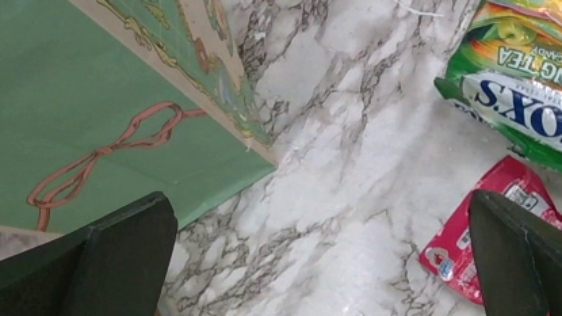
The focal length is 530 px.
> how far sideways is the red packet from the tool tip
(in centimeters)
right: 7.1
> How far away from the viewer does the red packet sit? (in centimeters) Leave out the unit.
33.1
